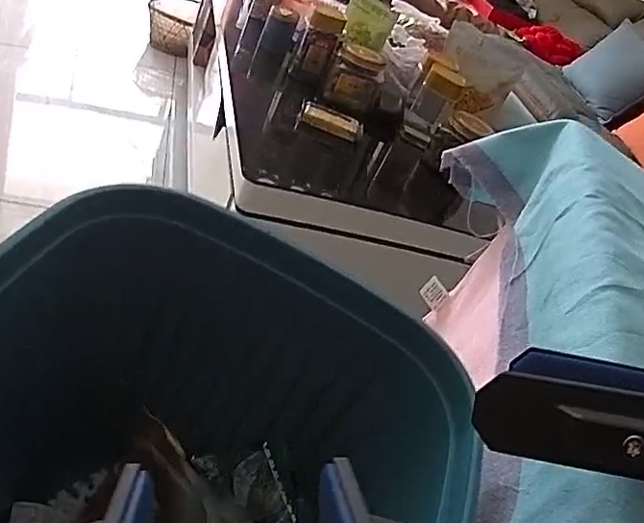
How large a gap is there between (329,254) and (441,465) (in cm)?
65.2

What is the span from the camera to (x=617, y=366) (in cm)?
15.6

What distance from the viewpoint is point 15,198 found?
3.736ft

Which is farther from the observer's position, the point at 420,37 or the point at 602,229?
the point at 420,37

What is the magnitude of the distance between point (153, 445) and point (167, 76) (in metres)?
1.688

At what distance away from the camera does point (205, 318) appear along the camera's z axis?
0.840 ft

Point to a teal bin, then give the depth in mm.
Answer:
[0,380], 198 mm

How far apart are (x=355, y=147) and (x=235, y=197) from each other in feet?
0.869

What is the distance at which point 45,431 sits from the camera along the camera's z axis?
0.794ft

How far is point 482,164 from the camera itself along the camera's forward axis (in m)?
0.468

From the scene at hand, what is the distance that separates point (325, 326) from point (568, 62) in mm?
2413

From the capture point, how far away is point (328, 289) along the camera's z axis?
24.9cm

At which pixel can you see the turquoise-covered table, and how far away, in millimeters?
(641,285), 250 millimeters

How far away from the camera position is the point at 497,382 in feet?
0.415

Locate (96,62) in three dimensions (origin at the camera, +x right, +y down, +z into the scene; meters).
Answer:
(-0.682, -0.643, 1.691)

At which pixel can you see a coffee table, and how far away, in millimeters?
(327, 160), 893 millimeters

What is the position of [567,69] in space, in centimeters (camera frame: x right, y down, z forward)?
(100.6, -78.5, 216.7)

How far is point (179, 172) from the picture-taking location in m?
1.418

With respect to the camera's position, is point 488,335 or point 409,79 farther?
point 409,79

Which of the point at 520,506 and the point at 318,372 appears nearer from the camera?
the point at 520,506
